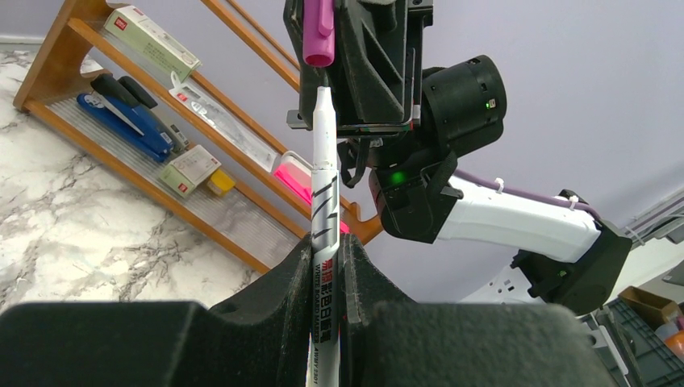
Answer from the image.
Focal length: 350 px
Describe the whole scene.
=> A black gripper is in the foreground, with another robot arm with a white link and black joints on the right. Behind them, a wooden rack against a pale wall holds small boxes, a blue and black stapler and other stationery. A white marbled surface is on the left.
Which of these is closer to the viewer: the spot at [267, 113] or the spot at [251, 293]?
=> spot at [251, 293]
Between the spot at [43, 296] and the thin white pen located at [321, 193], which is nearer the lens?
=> thin white pen located at [321, 193]
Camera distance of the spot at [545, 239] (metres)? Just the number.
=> 0.37
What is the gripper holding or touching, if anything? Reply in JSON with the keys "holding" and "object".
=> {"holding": true, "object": "white pen with black and red markings"}
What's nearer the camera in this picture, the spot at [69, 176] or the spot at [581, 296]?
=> spot at [581, 296]
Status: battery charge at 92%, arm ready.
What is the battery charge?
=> The battery charge is 92%.
